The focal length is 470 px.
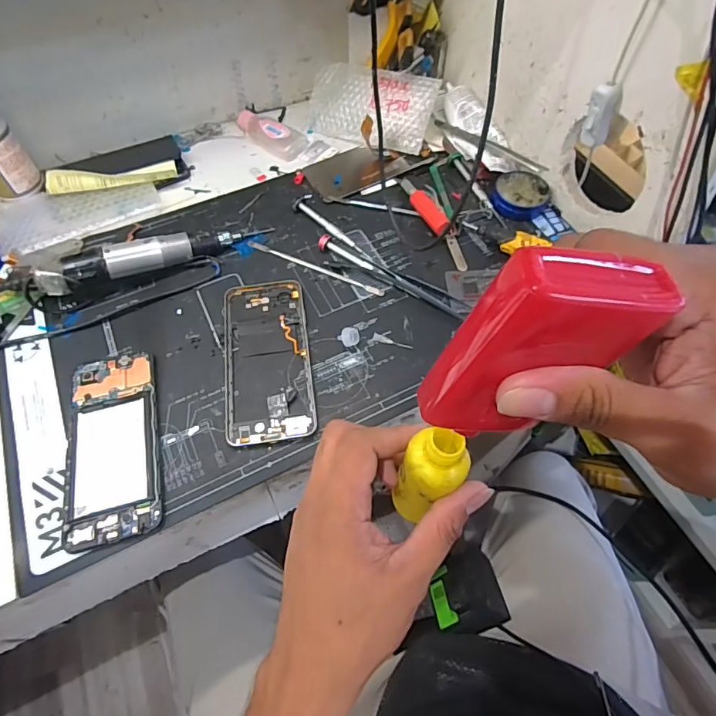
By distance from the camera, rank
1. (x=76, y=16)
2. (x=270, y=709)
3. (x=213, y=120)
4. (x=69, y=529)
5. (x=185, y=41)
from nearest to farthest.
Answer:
1. (x=270, y=709)
2. (x=69, y=529)
3. (x=76, y=16)
4. (x=185, y=41)
5. (x=213, y=120)

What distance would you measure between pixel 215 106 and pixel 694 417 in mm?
633

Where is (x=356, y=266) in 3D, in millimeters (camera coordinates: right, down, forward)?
(-2, -97, 491)

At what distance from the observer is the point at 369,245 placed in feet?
1.674

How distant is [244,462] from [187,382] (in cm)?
9.5

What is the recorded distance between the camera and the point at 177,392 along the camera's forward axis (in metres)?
0.424

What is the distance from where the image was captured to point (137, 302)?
473mm

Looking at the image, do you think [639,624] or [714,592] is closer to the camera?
[639,624]

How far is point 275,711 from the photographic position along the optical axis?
256mm

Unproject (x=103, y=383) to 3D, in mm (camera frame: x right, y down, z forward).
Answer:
(-229, 21, 420)

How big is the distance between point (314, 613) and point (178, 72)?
591 millimetres

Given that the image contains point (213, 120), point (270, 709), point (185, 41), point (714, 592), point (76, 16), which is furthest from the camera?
point (714, 592)

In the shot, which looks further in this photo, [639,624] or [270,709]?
[639,624]

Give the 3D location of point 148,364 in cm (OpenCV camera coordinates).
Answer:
(-19.3, 0.5, 42.9)

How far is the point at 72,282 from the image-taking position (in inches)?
17.04

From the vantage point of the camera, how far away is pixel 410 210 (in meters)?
0.532

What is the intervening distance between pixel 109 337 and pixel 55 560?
0.196 m

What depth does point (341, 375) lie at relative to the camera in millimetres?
434

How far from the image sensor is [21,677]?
3.089 feet

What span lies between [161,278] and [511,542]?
0.507m

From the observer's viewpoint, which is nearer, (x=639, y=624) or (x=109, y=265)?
(x=109, y=265)

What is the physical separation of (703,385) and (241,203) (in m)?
0.493

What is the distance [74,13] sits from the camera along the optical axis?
45.4 cm
